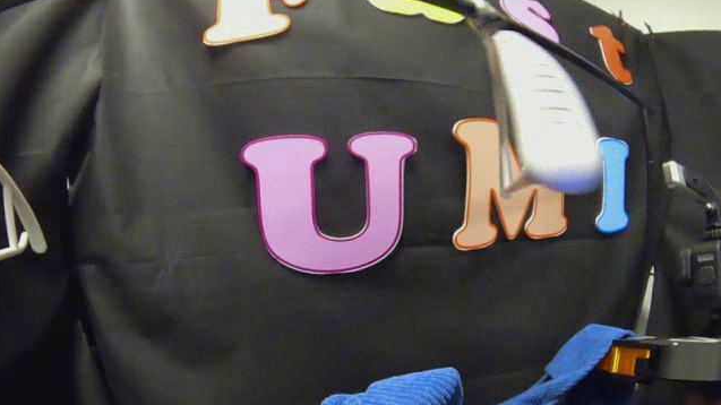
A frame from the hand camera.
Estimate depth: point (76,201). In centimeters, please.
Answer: 50.4 cm
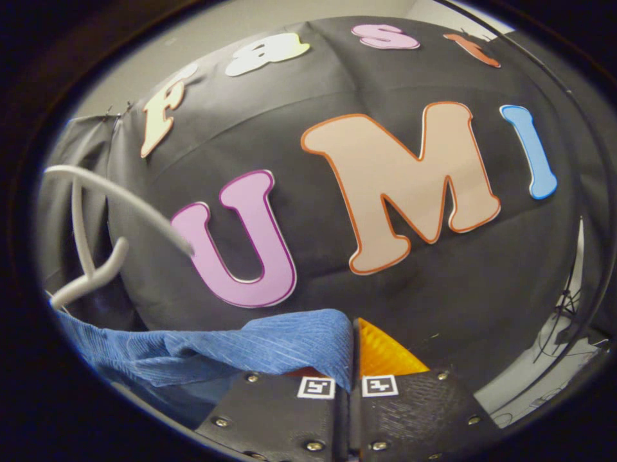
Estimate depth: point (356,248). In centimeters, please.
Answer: 34.8 cm
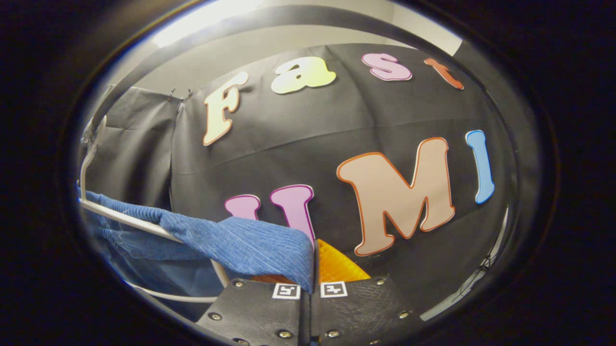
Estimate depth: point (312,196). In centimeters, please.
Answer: 37.9 cm
